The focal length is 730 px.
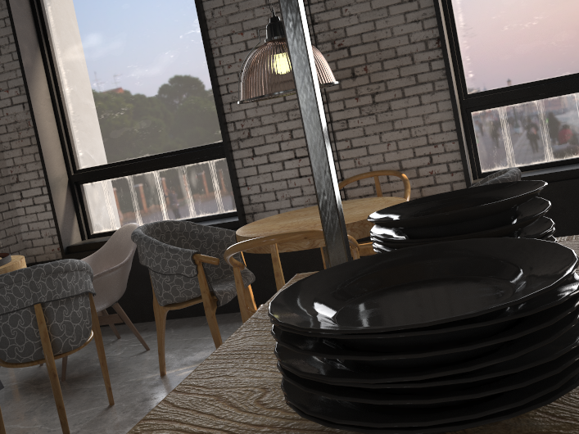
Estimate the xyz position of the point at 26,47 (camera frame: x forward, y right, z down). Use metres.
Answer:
(5.67, -2.10, -1.36)

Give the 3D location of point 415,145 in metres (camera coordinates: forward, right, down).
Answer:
(4.93, 0.85, -0.49)

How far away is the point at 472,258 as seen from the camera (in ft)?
2.69

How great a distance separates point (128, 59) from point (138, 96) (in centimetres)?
31

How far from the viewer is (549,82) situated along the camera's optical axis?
4856 millimetres

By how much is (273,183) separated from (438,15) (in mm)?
1630

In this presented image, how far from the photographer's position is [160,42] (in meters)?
5.63

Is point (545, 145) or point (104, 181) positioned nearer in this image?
point (545, 145)

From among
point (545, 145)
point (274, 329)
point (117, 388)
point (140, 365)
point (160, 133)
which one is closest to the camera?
point (274, 329)

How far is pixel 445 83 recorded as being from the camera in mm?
4799

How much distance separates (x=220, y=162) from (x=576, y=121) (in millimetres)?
2586

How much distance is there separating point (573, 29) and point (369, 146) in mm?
1536

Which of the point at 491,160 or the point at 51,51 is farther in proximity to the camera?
the point at 51,51

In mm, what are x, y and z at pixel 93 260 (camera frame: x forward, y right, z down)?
(5296, -1433, 320)

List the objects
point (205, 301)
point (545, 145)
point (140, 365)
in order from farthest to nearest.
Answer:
point (545, 145) > point (140, 365) > point (205, 301)

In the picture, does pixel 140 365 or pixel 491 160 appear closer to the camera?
pixel 140 365

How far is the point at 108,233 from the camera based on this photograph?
6.03 metres

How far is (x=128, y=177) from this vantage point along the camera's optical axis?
5930 mm

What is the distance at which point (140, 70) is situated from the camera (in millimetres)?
5726

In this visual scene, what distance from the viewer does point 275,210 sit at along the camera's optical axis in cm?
530

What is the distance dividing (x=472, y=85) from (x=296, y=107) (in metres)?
1.23

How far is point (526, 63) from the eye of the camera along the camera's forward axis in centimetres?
492

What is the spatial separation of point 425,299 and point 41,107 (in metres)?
5.52
